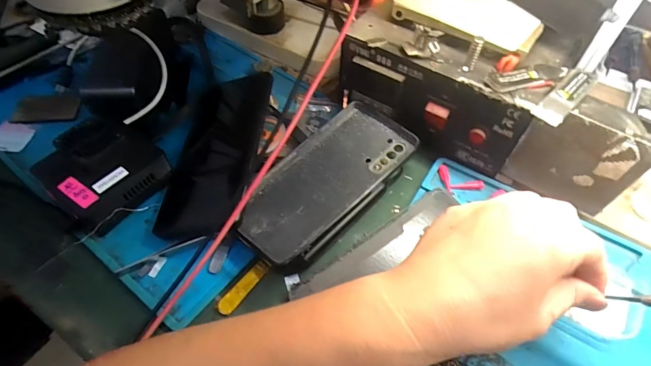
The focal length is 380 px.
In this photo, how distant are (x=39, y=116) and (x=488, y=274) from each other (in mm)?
412

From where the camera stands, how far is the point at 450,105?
0.997 ft

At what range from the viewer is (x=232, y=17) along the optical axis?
1.421 ft

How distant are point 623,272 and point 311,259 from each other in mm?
229

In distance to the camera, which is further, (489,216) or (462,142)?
(462,142)

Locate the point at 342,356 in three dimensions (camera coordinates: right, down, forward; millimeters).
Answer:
(8, 81, 178)

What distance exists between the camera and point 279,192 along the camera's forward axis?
1.009 feet

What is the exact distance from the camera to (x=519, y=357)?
0.250m

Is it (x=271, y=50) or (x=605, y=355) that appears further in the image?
(x=271, y=50)

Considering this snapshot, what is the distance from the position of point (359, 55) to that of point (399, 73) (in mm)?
39

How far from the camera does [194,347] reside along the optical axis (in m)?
0.191

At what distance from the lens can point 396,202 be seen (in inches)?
12.73

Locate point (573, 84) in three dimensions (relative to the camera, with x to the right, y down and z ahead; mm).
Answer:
(178, -71, 274)

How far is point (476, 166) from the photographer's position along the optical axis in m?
0.331

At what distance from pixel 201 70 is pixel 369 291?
0.315 meters

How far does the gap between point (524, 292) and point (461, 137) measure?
0.535ft

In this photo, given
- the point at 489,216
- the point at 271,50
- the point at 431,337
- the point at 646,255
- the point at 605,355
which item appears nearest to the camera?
the point at 431,337

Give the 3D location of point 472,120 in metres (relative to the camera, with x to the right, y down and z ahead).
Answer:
(0.116, -0.049, 0.301)

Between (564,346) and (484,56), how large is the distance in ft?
0.708

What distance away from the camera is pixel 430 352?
0.599 feet

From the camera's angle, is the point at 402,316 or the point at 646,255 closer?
the point at 402,316

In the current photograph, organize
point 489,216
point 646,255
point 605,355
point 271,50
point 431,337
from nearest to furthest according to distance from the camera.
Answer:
point 431,337, point 489,216, point 605,355, point 646,255, point 271,50

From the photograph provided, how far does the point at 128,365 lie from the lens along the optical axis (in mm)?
190
